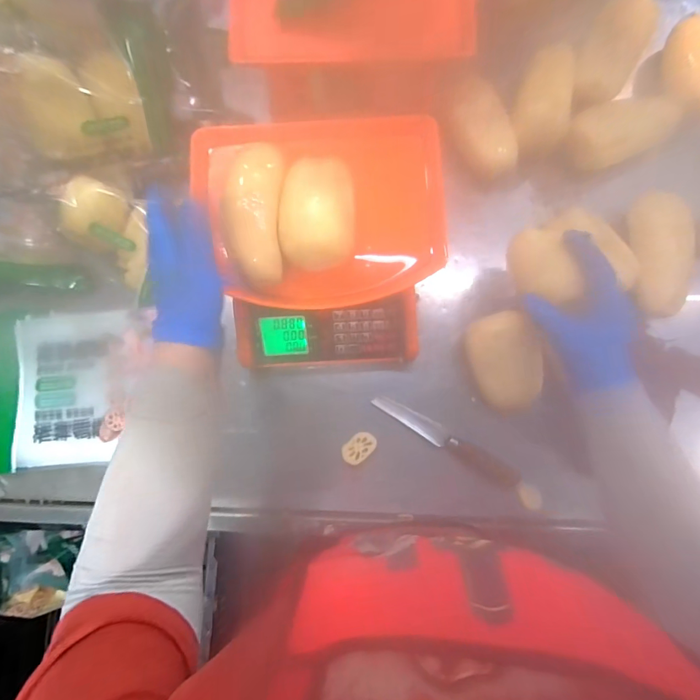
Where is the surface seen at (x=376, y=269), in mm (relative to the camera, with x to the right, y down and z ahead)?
(30, -91, 439)

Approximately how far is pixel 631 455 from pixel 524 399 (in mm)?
142

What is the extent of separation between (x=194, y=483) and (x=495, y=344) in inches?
14.43

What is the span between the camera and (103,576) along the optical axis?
0.277 m

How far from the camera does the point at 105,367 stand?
1.758 ft

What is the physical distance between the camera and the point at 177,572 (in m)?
0.306

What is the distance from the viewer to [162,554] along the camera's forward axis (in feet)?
0.971

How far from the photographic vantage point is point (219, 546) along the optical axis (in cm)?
51.7

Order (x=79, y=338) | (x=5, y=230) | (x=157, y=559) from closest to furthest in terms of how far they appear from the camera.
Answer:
(x=157, y=559) < (x=5, y=230) < (x=79, y=338)

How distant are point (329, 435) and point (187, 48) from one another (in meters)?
0.538

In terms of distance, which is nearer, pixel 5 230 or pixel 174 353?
pixel 174 353

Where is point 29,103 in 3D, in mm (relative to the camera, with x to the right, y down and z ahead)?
(-331, -254, 400)

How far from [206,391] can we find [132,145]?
14.16 inches

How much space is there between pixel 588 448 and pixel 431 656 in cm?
40.5

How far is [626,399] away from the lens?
472 millimetres

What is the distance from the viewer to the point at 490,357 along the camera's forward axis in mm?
486

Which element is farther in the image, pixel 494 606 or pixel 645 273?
pixel 645 273

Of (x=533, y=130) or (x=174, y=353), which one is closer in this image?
(x=174, y=353)

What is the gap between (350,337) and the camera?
50.2 cm

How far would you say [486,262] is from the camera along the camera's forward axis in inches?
21.99

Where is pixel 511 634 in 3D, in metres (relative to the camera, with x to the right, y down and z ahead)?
(0.087, 0.154, 0.209)

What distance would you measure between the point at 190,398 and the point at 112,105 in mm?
371

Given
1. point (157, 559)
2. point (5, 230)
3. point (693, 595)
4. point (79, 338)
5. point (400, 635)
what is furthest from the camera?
point (79, 338)
